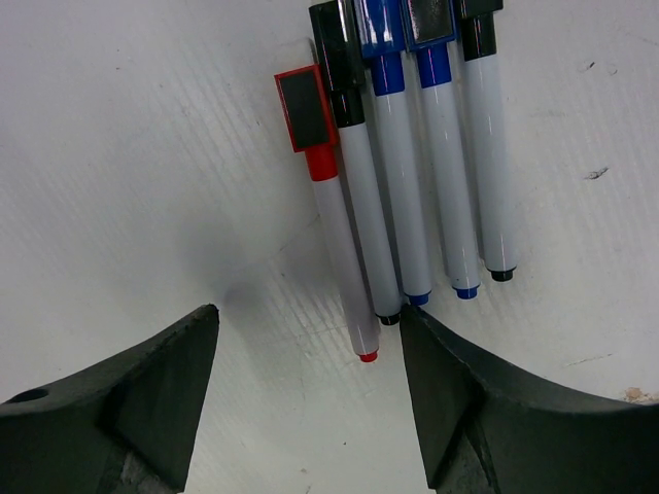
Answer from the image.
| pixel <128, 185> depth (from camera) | 5.7 inches |
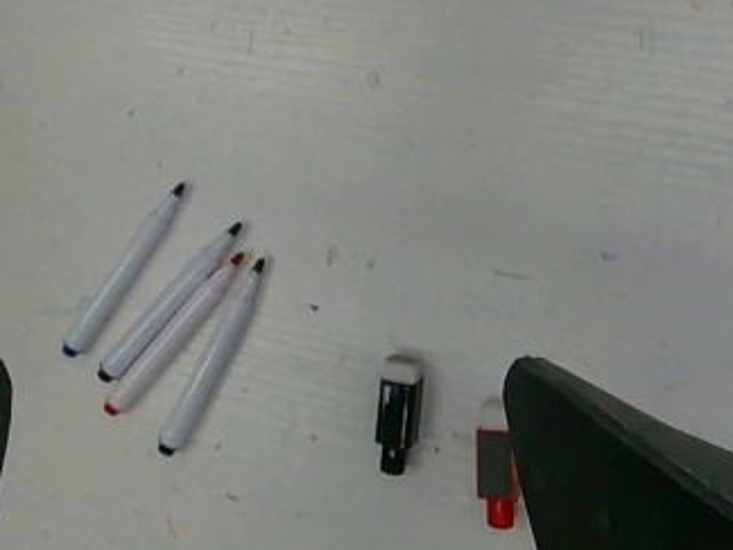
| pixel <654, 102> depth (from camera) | 11.3 inches |
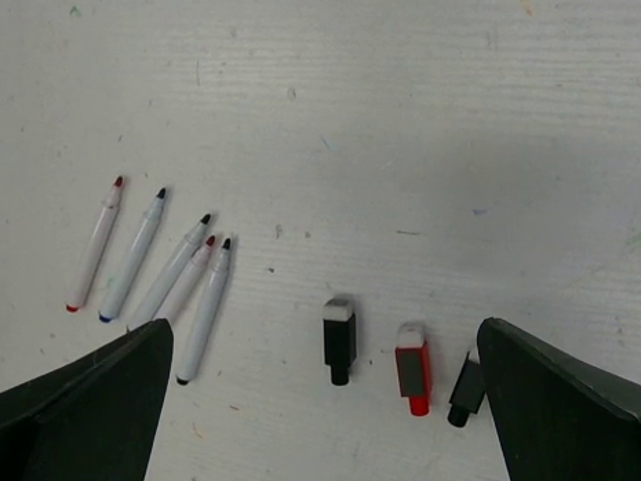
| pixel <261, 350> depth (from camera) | 11.0 inches |
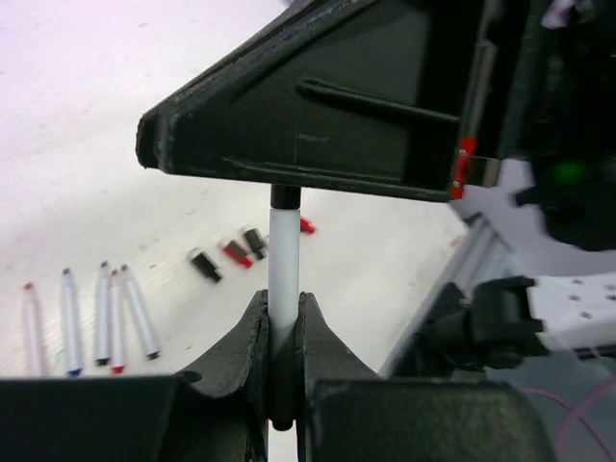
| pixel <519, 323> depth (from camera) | 14.5 inches |
